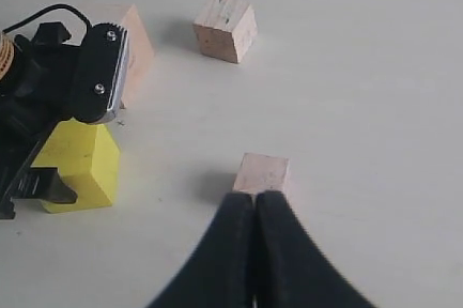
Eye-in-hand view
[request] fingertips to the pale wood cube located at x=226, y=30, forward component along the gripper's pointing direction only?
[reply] 0.426 meters
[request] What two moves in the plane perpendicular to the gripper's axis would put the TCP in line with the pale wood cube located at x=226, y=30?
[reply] left by 0.019 meters; down by 0.062 meters
